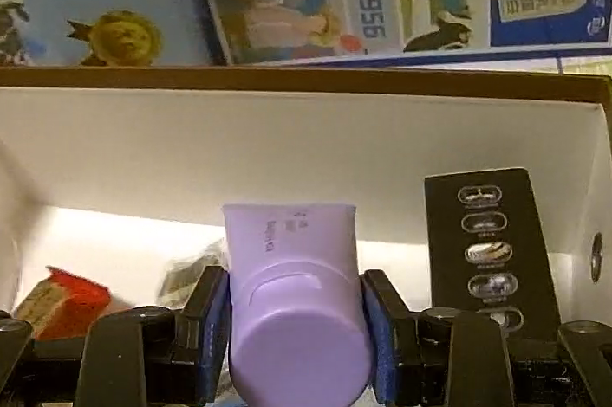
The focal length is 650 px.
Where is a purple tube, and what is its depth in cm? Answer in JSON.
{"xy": [302, 348], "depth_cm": 11.0}
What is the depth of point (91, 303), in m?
0.312
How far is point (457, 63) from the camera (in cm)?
42.8
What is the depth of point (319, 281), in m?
0.119
